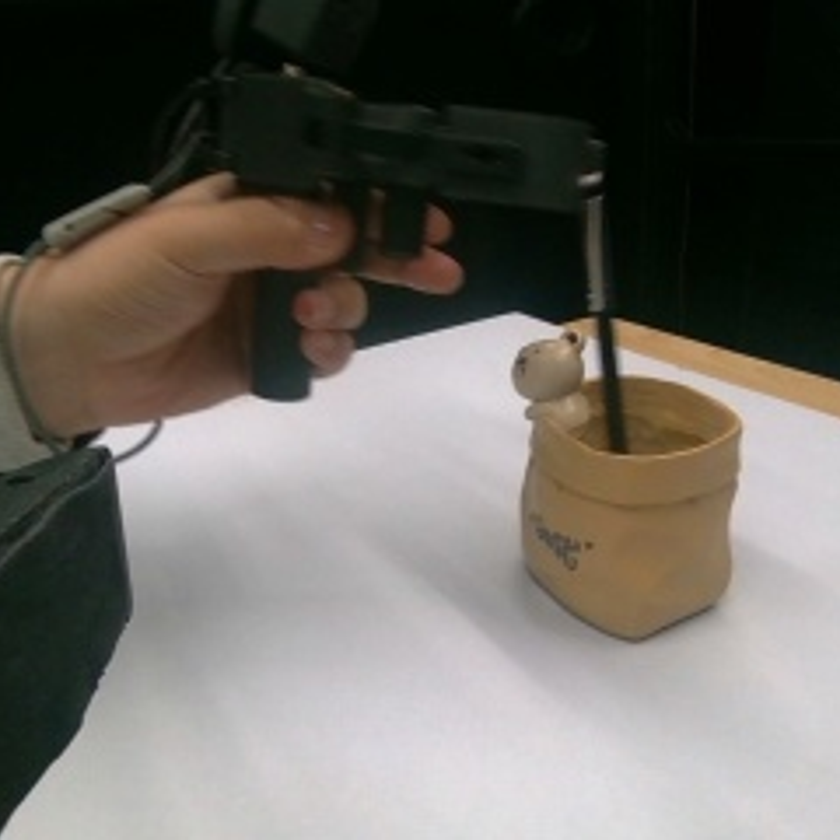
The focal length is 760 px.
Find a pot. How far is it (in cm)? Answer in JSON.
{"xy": [631, 509], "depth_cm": 25.9}
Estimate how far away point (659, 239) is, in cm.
151.1
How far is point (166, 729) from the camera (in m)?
0.26
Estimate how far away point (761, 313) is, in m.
1.51
